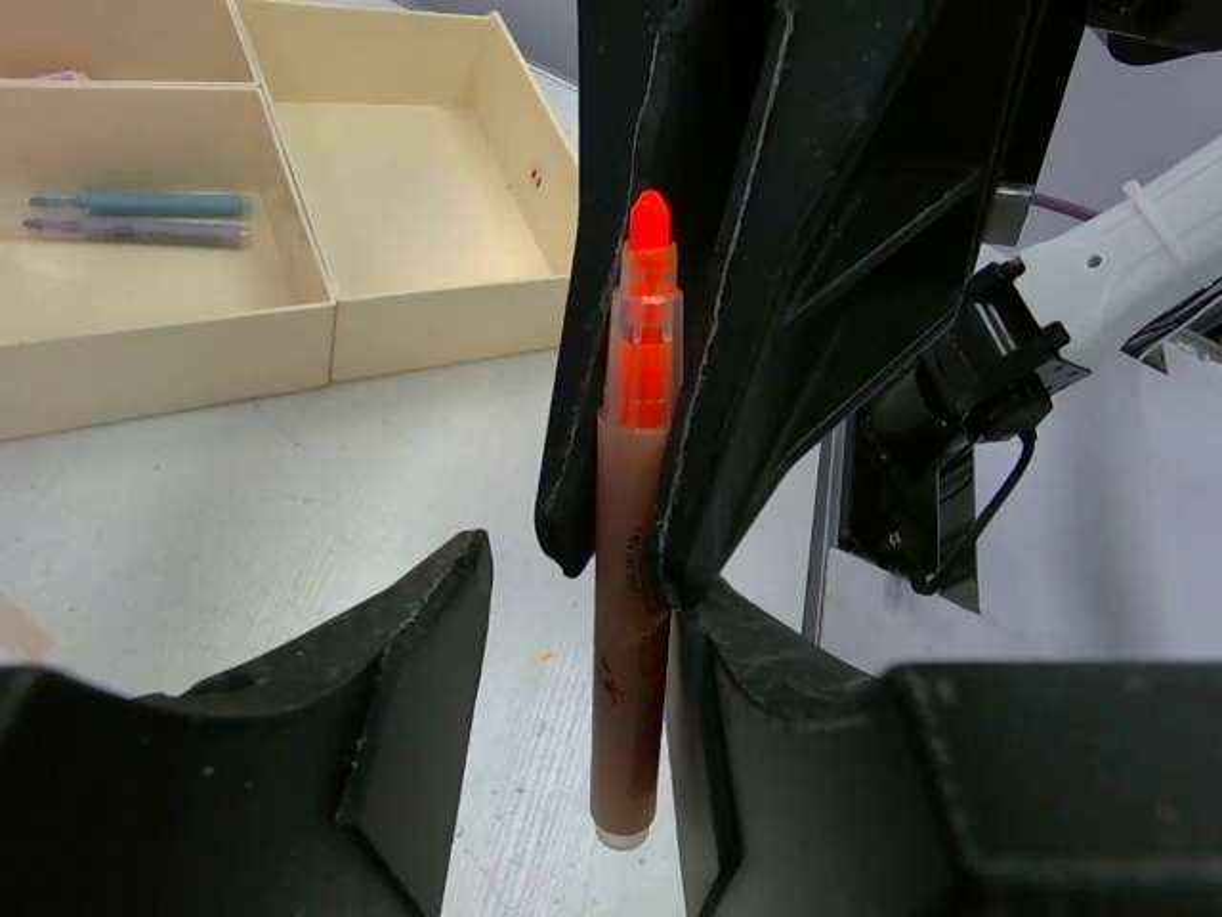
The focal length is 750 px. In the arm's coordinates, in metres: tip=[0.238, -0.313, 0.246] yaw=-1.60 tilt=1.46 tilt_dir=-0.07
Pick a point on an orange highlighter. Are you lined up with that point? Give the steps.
Orange highlighter: at (646, 306)
Where the gripper would land if lowered straight down: (569, 549)
Gap right in the picture: about -0.012 m, after correcting for the viewing angle (in raw pixels, the point is right of the landing spot)
Gap up in the picture: about -0.001 m
Picture right, in the arm's axes = (cos(yaw), sin(yaw)) = (cos(-1.60), sin(-1.60)) = (-0.029, -1.000)
Picture up, in the arm's axes = (-sin(yaw), cos(yaw)) = (1.000, -0.029)
Move = gap right * picture right + gap up * picture up = -0.012 * (-0.029, -1.000) + (-0.001) * (1.000, -0.029) = (-0.001, 0.012) m
Goal = tip + move = (0.238, -0.313) + (-0.001, 0.012) = (0.237, -0.301) m
Distance to move = sqrt((-0.001)^2 + 0.012^2) = 0.012 m
Lined up (within 0.02 m)? 0.012 < 0.02, so yes
